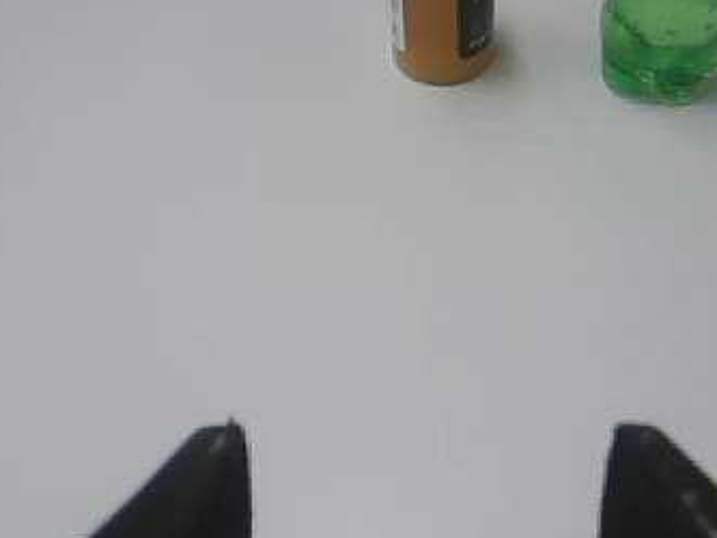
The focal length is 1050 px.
Along the camera's viewing axis, pixel 504,246 is 43 cm out.
Along the camera's viewing axis, pixel 655,528 is 10 cm out.
Along the camera's viewing axis, pixel 280,102 is 49 cm out.
Along the camera's viewing axis, pixel 524,130 is 47 cm out.
Along the camera's viewing axis, pixel 530,293 is 41 cm out.
Along the camera's viewing axis, pixel 713,420 is 37 cm out.
Relative to the camera, pixel 313,519 sits at a depth of 35 cm.
The actual distance between pixel 504,246 and pixel 713,420 is close to 11 cm.
